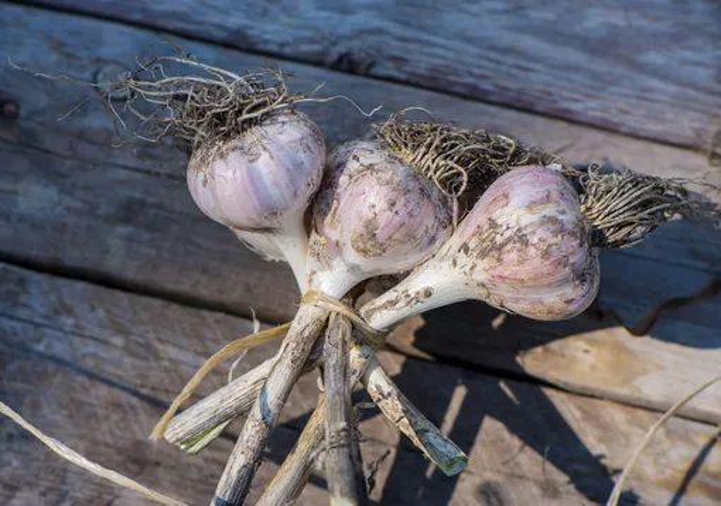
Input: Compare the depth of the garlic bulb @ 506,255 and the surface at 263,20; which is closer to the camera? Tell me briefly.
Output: The garlic bulb @ 506,255, by the look of it.
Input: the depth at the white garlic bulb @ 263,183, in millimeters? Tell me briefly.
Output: The depth is 347 mm.
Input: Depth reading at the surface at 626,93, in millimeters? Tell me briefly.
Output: Approximately 440 mm.
